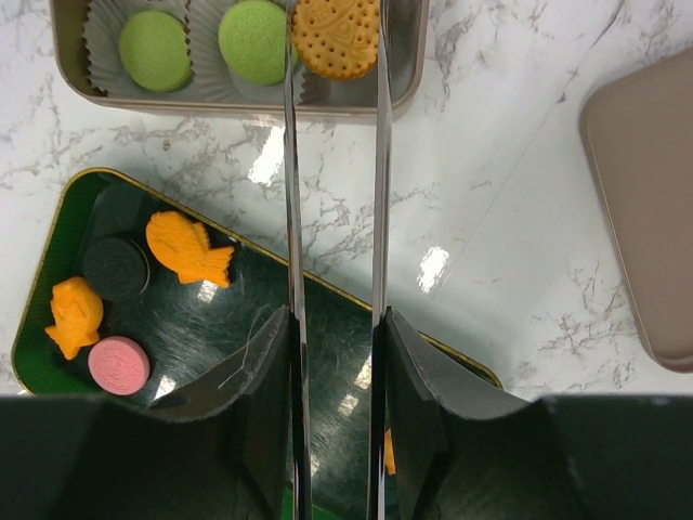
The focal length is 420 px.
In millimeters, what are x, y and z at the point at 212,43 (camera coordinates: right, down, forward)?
(-75, -124, 241)

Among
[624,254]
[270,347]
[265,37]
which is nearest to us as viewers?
[270,347]

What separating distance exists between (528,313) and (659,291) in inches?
3.12

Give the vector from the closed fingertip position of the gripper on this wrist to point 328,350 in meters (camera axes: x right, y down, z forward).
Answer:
(-0.009, 0.041, 0.143)

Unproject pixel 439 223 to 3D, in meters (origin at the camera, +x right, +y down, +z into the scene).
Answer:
(0.060, -0.024, 0.268)

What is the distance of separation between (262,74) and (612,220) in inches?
8.88

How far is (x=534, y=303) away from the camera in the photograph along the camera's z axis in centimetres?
27.4

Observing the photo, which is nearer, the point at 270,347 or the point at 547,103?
the point at 270,347

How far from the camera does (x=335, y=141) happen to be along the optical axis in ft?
0.86

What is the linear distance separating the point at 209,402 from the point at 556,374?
27.3 cm

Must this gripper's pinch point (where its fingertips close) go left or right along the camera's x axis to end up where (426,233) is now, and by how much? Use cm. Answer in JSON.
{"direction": "right", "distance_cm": 5.4}

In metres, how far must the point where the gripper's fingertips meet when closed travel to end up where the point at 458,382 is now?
0.07

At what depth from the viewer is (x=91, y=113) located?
0.902ft

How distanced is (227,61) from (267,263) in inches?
4.88

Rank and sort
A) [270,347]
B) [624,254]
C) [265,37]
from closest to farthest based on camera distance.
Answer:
[270,347] < [265,37] < [624,254]

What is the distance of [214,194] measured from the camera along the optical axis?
0.28 metres

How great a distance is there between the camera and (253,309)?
0.949ft

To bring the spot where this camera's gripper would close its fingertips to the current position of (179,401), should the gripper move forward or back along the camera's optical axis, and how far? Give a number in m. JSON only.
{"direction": "back", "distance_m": 0.076}

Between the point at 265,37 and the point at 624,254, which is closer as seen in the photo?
the point at 265,37

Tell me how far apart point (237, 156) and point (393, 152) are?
3.91 inches

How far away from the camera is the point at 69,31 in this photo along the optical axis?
21.8cm

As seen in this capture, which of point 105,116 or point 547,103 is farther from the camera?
point 105,116

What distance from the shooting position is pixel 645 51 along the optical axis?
23.4 cm

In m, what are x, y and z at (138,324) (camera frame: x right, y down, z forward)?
(-0.147, 0.045, 0.300)

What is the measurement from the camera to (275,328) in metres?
0.12

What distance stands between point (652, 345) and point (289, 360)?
26.7 centimetres

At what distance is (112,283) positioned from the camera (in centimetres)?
28.3
